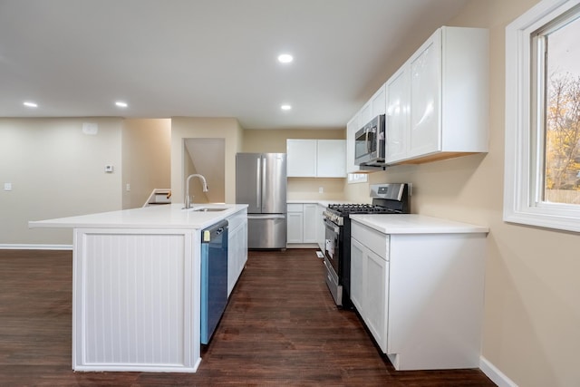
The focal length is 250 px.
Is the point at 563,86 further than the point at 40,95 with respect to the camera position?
No

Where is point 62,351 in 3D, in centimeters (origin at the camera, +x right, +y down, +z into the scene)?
(-157, 109, 176)

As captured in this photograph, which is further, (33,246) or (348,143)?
(33,246)

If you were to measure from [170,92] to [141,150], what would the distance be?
233 cm

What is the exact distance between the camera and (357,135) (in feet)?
9.73

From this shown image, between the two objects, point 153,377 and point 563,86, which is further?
point 153,377

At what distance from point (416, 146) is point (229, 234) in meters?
1.76

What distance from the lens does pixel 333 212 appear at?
255 centimetres

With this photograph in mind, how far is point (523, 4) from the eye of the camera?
1.31 metres

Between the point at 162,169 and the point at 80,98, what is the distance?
2.45m

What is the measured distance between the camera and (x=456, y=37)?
151 centimetres

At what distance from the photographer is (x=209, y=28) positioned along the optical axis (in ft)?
6.44

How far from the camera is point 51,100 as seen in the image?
3580 mm

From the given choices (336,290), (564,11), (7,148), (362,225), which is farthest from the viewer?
(7,148)

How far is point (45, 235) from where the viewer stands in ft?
14.5

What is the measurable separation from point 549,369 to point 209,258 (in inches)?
73.8

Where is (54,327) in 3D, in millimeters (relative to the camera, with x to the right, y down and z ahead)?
(-1888, 1077, 2041)

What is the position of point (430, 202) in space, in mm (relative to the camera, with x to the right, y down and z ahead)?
(1170, 75, 2111)

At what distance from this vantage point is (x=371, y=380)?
1493 mm

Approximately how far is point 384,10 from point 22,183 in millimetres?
6106

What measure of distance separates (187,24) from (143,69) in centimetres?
104

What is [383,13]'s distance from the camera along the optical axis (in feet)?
5.83

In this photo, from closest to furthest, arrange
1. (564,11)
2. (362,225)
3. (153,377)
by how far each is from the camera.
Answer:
(564,11) < (153,377) < (362,225)
